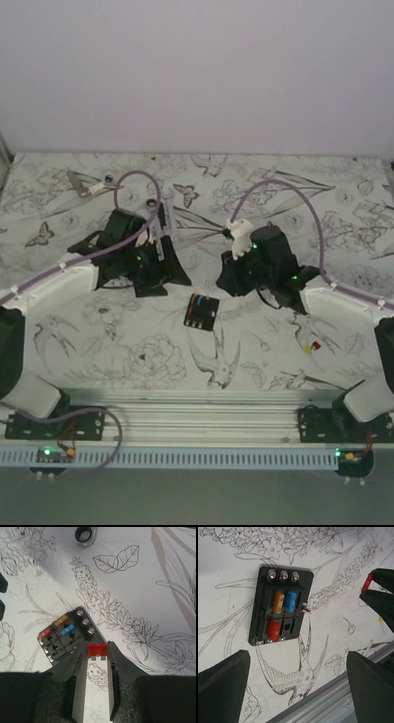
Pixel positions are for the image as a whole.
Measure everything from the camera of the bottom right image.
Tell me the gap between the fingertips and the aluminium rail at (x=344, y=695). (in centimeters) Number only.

37

